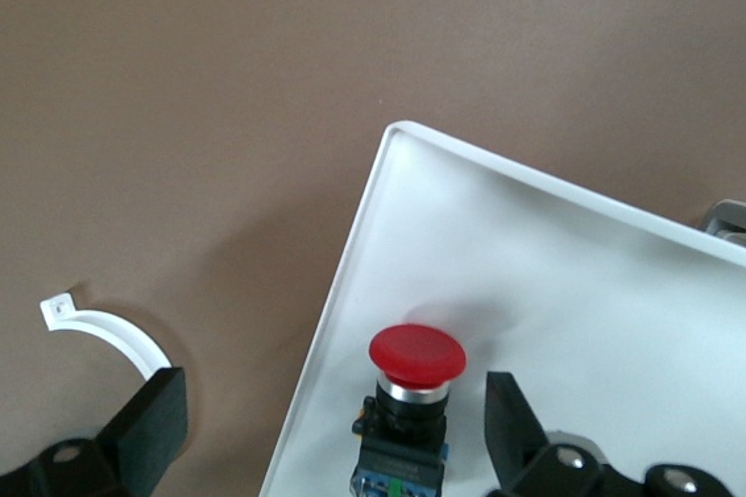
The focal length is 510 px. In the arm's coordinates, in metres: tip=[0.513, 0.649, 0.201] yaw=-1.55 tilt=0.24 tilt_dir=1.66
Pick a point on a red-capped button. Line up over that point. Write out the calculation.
Red-capped button: at (415, 355)
Spot straight below the gripper: (373, 330)
Error right in the picture ≈ 0.019 m
Error up in the picture ≈ -0.004 m
Picture right, in the arm's axes = (cos(yaw), sin(yaw)) = (cos(-1.55), sin(-1.55)) = (0.021, -1.000)
Picture up, in the arm's axes = (-sin(yaw), cos(yaw)) = (1.000, 0.021)
Move = error right * picture right + error up * picture up = 0.019 * (0.021, -1.000) + (-0.004) * (1.000, 0.021) = (-0.004, -0.019) m
New position = tip + move = (0.513, 0.649) + (-0.004, -0.019) = (0.509, 0.630) m
Distance to move = sqrt((-0.004)^2 + (-0.019)^2) = 0.019 m
Lined up to begin with (within 0.02 m)? 0.019 < 0.02, so yes
